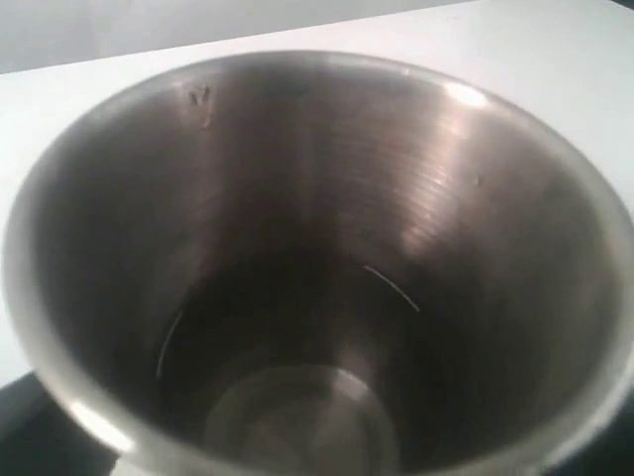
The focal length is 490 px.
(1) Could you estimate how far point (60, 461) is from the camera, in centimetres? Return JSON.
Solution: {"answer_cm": 7.8}
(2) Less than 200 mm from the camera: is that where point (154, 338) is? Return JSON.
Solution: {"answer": true}
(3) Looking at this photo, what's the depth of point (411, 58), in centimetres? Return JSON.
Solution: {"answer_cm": 40.2}
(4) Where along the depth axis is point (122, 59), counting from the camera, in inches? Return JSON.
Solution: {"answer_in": 14.6}
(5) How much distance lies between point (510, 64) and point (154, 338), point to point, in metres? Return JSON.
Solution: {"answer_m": 0.383}
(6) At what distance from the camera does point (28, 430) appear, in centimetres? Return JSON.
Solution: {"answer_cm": 7.0}
